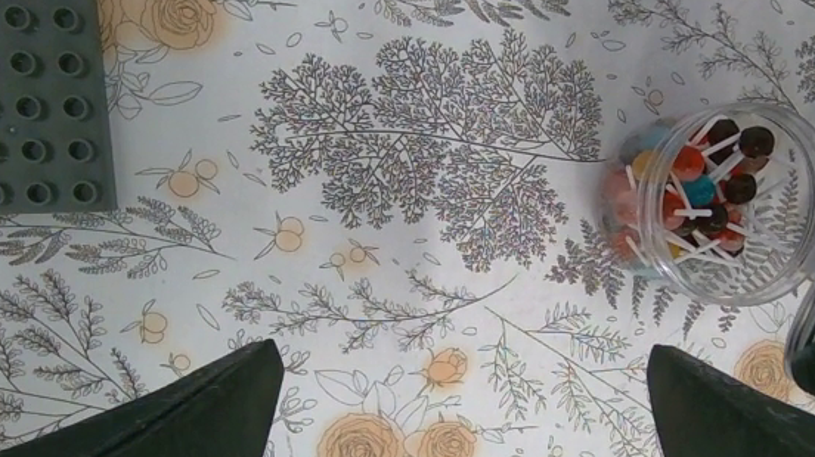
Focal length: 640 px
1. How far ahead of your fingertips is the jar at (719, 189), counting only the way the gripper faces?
5.3 inches
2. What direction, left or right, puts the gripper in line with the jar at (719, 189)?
right
